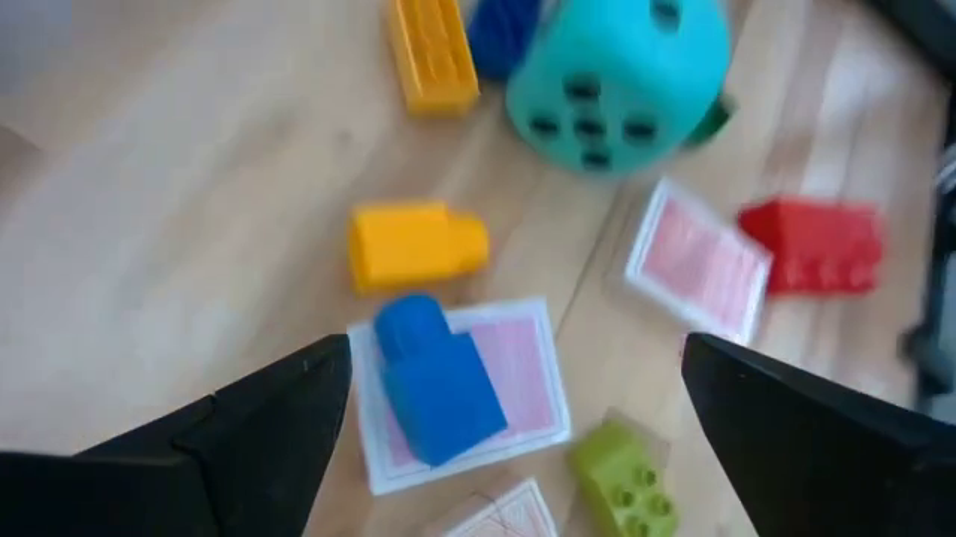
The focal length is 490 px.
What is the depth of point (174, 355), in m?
0.181
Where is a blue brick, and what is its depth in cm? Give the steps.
Position in the image: (445, 407)
Edges: (400, 298), (465, 451)
Size in pixels = sqrt((465 - 400)**2 + (451 - 298)**2) = 166 px
Physical size ~ 5.7 cm
Distance = focal length * physical size / size in pixels = 490 * 5.7 / 166 = 16.8 cm
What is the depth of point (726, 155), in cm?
31.4
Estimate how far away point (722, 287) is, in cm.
26.3
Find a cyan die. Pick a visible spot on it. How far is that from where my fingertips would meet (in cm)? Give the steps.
Where the fingertips would meet: pixel (526, 357), depth ~ 11.0 cm
Cyan die: pixel (616, 82), depth ~ 20.0 cm
Ahead = object depth - fingertip depth = 20.0 - 11.0 = 9.0 cm
Right of the fingertips ~ 4.6 cm
Down from the fingertips ~ -9.8 cm
Straight-line distance = sqrt(ahead**2 + right**2 + down**2) = sqrt(9.0**2 + 4.6**2 + (-9.8)**2) = 14.1 cm
